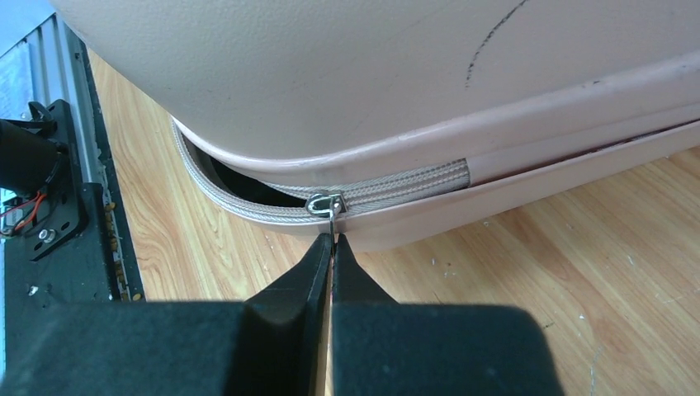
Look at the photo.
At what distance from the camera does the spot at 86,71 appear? about 45.3 cm
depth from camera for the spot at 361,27 about 8.4 cm
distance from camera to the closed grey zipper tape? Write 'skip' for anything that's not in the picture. about 12.7 cm
